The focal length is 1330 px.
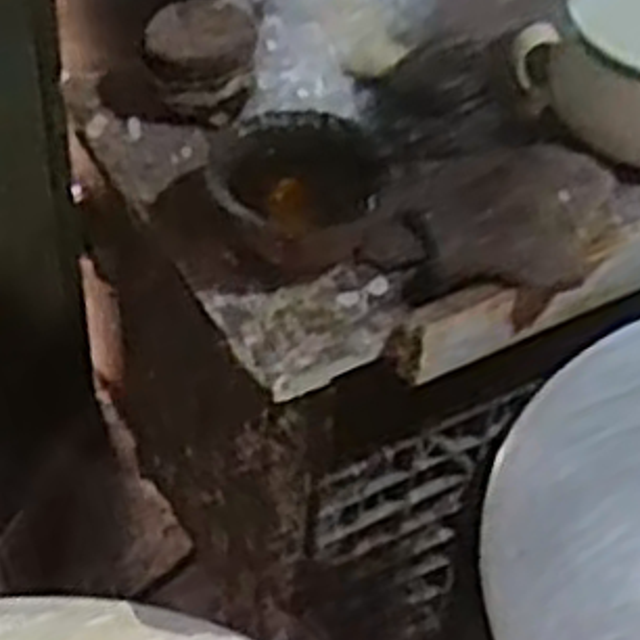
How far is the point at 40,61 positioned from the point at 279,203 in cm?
73.0

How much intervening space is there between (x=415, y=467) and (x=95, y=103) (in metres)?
0.36

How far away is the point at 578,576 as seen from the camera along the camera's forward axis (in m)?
0.68

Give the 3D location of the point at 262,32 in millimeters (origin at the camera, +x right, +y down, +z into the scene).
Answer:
(-41, -192, 934)

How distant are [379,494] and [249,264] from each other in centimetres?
27.7

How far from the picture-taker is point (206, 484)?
1.20m

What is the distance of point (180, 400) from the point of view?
1149 millimetres

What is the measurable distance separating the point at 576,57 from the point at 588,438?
0.962ft

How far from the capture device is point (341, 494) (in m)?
1.00

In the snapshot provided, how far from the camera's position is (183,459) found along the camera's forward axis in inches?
47.87

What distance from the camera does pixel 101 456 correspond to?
1.82 metres

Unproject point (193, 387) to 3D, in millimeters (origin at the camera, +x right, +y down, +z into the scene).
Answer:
(-105, 56, 1103)

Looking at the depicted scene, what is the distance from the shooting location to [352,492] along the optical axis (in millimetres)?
1013

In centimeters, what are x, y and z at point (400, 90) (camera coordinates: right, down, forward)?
(5.1, -15.0, 92.4)

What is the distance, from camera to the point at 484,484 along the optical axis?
0.73 meters

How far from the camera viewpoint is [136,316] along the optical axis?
1154 millimetres
